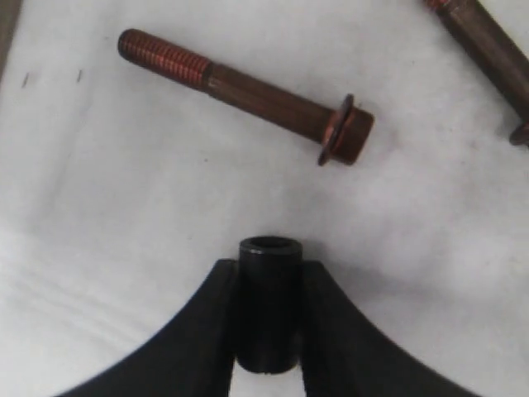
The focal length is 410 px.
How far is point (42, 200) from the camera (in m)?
0.13
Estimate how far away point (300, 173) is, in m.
0.12
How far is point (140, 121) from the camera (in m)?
0.12
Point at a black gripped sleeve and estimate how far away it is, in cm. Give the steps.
Location: (270, 313)
Edge pixels: (267, 374), (271, 236)
Size in the image = √((271 − 267)² + (374 − 236)²) = 138 px
Physical size ≈ 3.6 cm
Distance = focal length × physical size ÷ size in the image = 410 × 3.6 ÷ 138 = 10.7 cm
